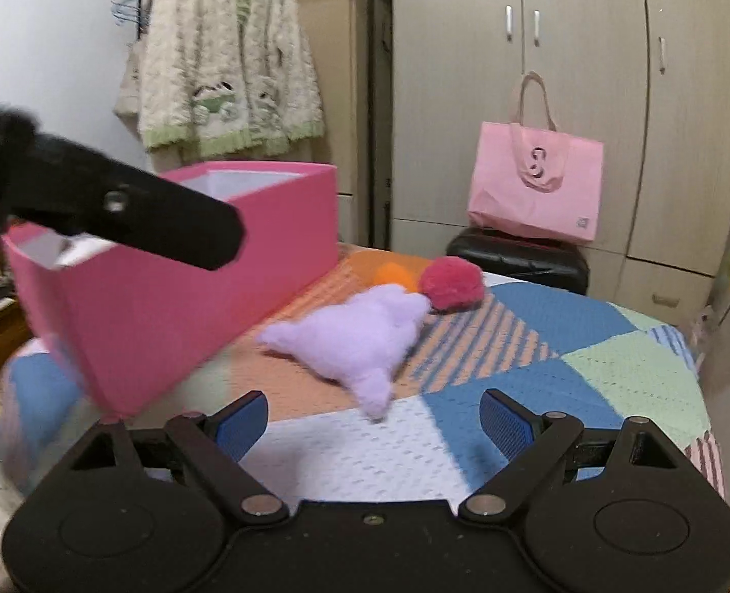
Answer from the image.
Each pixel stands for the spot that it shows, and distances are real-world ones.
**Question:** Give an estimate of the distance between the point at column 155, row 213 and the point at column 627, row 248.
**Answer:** 114.1 centimetres

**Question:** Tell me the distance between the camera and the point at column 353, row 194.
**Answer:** 126.2 centimetres

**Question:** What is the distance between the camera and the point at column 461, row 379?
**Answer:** 25.0 centimetres

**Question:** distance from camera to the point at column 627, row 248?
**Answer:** 88.8 centimetres

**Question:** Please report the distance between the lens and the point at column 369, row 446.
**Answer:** 20.0 centimetres

